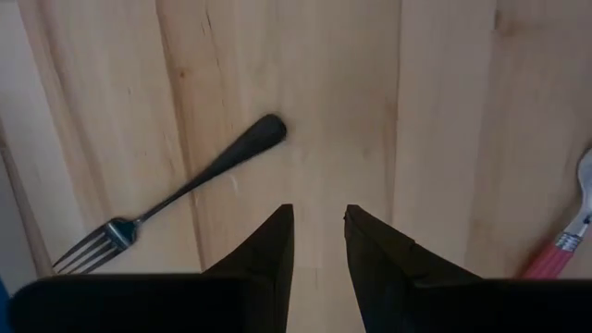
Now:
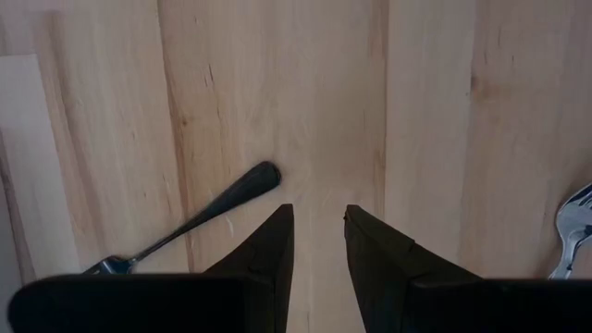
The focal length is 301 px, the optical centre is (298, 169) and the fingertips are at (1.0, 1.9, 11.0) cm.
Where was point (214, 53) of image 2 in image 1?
out of view
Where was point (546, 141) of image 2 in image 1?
[574, 84]
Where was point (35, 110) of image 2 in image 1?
[23, 65]
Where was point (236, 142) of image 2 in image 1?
[238, 95]
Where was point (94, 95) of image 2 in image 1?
[84, 47]
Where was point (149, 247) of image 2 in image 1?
[153, 207]
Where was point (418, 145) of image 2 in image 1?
[432, 95]
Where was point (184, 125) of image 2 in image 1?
[182, 77]
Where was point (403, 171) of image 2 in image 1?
[416, 124]
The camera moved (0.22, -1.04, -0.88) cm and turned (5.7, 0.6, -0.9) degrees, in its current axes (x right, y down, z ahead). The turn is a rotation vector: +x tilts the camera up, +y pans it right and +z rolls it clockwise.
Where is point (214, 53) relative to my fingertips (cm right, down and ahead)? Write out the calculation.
Match in image 1: out of view, so can't triangulate
Estimated depth: about 18.8 cm
Right of the camera = (x - centre x) * depth / focal length = (214 - 298) * 18.8 / 301 = -5.2 cm
Down from the camera = (y - centre y) * depth / focal length = (53 - 169) * 18.8 / 301 = -7.2 cm
From the fingertips = (right, down, depth) - fingertips = (-5.2, -7.2, 18.8) - (1.0, 1.9, 11.0) = (-6.2, -9.1, 7.8) cm
Between the fingers? no
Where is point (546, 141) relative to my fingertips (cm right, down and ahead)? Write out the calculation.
Match in image 1: (574, 84)
Lens distortion: small
With the camera's turn undone = (574, 84) rotated by (-5.7, -0.6, 0.9) degrees = (563, 120)
Disparity in y = 120 - 141 = -21 px
Pixels from centre = 120 - 169 = -49 px
Depth = (focal length * move down - pixels from centre * move ahead) / disparity = (301 * (-1.04) - (-49) * (-0.88)) / (-21) = (-313.04 - 43.12) / (-21) = -356.16 / (-21) = 17.0 cm
Right of the camera: about 14.3 cm
Down from the camera: about -1.6 cm
From the fingertips = (right, down, depth) - fingertips = (14.3, -1.6, 17.0) - (1.0, 1.9, 11.0) = (13.3, -3.5, 6.0) cm
Between the fingers? no
